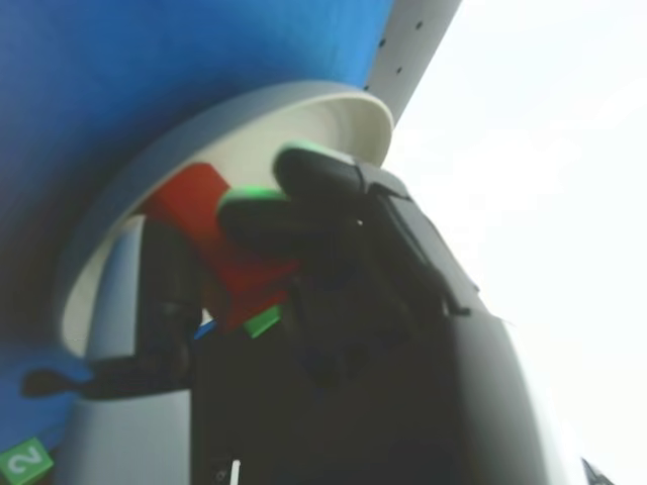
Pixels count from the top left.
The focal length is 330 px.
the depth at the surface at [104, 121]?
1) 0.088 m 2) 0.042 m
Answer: 1)
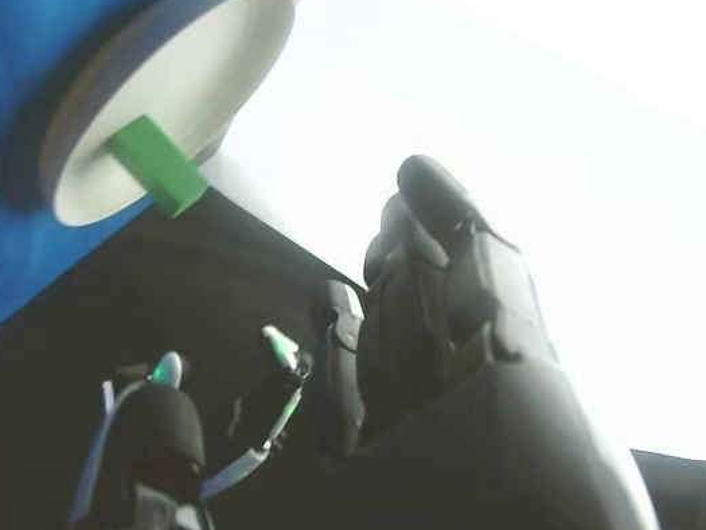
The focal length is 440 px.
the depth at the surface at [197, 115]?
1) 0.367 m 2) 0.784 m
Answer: 1)
